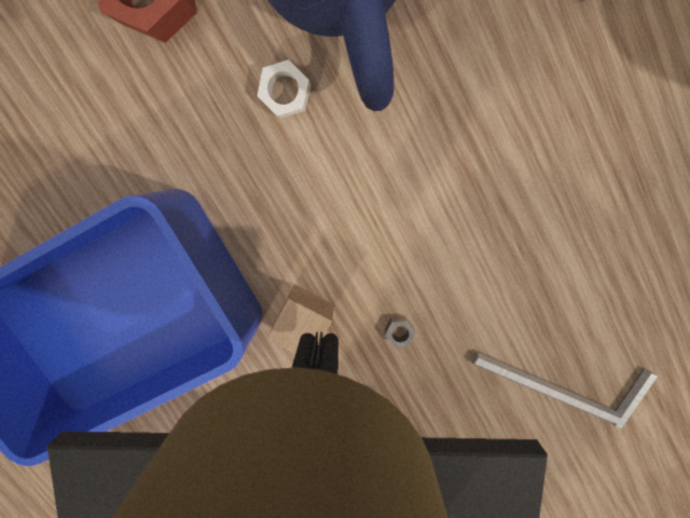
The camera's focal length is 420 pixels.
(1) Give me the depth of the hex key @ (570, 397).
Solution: About 0.207 m.
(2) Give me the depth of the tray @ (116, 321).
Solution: About 0.204 m.
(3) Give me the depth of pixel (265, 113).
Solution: About 0.183 m.
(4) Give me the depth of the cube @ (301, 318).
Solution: About 0.182 m.
